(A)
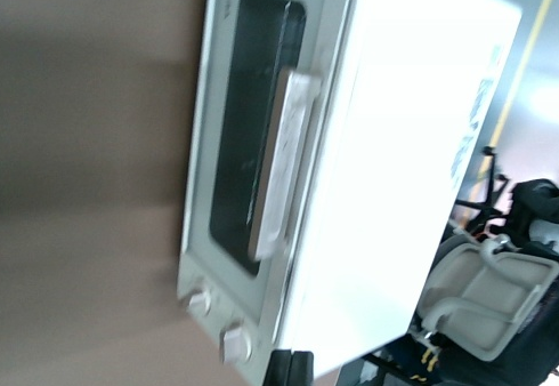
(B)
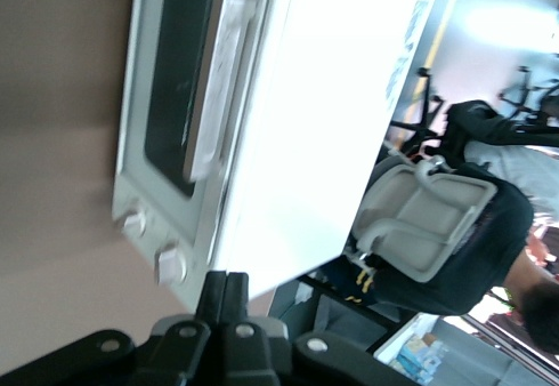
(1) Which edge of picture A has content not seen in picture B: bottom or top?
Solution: top
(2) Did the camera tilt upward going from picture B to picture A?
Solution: yes
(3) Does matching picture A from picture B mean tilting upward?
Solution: yes
